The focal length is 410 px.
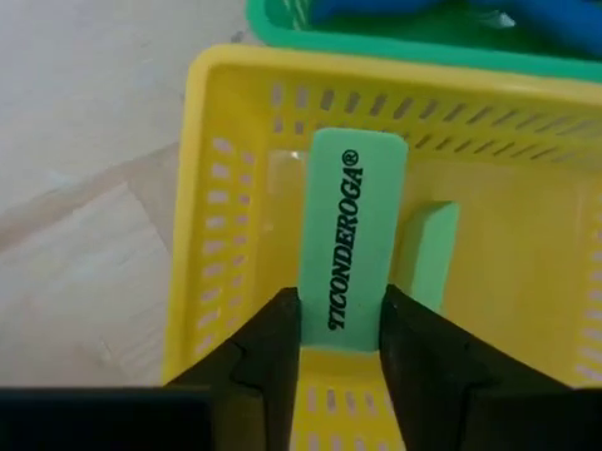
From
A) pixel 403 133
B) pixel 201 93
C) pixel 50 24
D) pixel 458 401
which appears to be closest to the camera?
pixel 458 401

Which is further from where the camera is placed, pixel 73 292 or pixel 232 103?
pixel 73 292

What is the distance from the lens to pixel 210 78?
10.0cm

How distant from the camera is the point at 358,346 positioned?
9.6 centimetres

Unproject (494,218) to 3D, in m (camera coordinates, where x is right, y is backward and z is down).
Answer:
(0.075, -0.157, -0.003)

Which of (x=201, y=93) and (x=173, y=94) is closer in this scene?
(x=201, y=93)

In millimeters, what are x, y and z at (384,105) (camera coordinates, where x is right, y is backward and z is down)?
(23, -114, -34)

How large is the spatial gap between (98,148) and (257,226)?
70 mm

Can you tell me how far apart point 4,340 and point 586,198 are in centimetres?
23.5

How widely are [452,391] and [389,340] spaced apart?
0.094 feet

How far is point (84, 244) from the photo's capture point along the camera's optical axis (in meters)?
0.16

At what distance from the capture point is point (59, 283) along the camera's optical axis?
6.35 inches

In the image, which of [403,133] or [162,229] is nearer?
[403,133]

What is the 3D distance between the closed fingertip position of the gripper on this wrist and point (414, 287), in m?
0.04

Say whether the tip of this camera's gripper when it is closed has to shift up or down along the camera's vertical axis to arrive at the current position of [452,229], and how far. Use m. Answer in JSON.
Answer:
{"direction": "up", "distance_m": 0.019}

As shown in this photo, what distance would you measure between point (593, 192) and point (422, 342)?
0.395 ft

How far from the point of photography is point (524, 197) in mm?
156

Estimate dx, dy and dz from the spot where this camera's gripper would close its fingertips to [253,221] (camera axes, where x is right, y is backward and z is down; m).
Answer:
(-0.026, -0.041, -0.022)

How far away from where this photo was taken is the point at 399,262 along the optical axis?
15.2 cm

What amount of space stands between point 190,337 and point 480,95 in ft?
0.32

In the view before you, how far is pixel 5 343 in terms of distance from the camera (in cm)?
16.3

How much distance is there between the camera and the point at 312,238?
0.09m

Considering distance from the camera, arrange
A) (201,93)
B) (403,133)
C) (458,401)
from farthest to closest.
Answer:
(403,133), (201,93), (458,401)

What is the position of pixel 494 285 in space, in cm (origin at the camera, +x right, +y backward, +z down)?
(7.5, -15.8, 2.3)

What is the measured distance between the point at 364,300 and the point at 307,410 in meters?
0.07

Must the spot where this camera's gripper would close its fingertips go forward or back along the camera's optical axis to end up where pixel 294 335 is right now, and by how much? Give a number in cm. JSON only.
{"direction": "back", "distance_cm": 2.4}

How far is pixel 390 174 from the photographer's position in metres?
0.09
